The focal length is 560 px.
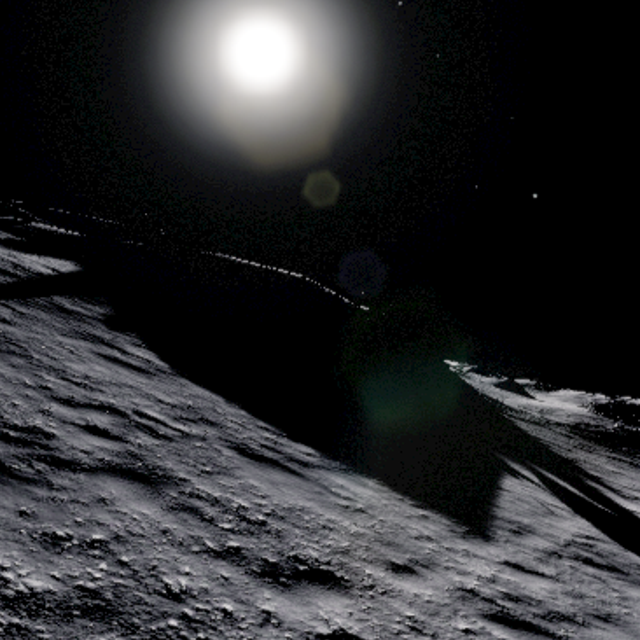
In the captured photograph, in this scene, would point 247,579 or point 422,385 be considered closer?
point 247,579

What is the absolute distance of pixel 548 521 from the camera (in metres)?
11.6

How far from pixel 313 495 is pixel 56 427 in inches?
134

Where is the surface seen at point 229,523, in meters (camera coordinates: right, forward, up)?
(-0.91, 6.31, -2.04)

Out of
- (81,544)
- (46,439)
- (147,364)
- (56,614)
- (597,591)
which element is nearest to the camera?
(56,614)

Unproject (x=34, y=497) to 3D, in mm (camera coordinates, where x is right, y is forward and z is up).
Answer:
(-2493, 5352, -1495)

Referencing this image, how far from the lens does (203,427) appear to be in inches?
367

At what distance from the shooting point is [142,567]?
493cm

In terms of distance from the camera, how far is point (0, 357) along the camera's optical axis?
8.87 meters

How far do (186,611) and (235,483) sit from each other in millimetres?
2889

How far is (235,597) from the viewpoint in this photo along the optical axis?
502 cm

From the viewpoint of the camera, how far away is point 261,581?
5.41 metres

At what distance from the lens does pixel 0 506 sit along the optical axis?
5021mm

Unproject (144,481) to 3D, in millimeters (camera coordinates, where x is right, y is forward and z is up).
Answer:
(-1882, 6528, -1680)

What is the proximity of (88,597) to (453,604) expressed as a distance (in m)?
3.74

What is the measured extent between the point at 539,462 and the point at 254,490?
1484 cm

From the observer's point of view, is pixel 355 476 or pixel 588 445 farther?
pixel 588 445

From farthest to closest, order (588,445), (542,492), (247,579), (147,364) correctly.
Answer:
(588,445) → (542,492) → (147,364) → (247,579)

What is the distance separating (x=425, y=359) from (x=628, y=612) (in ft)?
90.7

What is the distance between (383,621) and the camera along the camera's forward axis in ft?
17.9

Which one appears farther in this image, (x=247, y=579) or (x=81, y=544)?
(x=247, y=579)

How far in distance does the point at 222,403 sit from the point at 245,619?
6733mm

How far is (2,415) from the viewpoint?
685 cm
